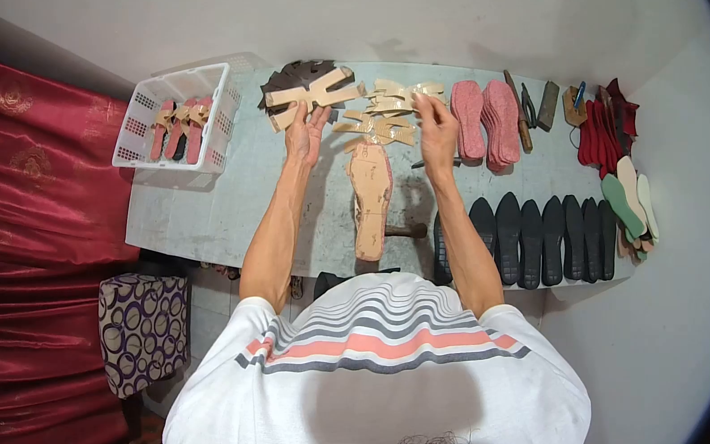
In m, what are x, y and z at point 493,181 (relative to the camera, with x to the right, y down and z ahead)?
(0.392, -0.108, 0.703)

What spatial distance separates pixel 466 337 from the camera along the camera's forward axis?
250 millimetres

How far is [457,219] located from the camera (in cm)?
40.9

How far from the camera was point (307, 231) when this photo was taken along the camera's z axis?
0.75 metres

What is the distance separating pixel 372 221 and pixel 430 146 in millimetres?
210

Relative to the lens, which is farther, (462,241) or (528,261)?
(528,261)

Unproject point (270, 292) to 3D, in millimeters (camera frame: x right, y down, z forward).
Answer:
(-120, 104, 379)

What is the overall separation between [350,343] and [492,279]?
27.0 centimetres

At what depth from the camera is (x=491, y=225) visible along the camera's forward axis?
0.67 m

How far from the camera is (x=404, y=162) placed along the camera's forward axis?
74.2 cm

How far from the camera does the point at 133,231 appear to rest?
0.81 metres

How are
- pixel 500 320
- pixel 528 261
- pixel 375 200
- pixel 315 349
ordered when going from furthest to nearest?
1. pixel 528 261
2. pixel 375 200
3. pixel 500 320
4. pixel 315 349

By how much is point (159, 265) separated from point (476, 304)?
1.95 meters

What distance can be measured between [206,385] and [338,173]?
2.125 feet

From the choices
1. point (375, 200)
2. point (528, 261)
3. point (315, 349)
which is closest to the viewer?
point (315, 349)

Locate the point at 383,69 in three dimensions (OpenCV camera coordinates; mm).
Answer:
(98, -480, 778)

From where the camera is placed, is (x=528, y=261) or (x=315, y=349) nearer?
(x=315, y=349)

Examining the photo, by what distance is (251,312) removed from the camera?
31.3cm

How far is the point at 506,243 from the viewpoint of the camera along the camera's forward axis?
65.3 centimetres

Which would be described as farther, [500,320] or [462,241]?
[462,241]

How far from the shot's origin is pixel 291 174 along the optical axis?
1.559ft

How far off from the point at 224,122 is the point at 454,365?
84.3 cm

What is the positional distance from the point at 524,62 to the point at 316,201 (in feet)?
2.66
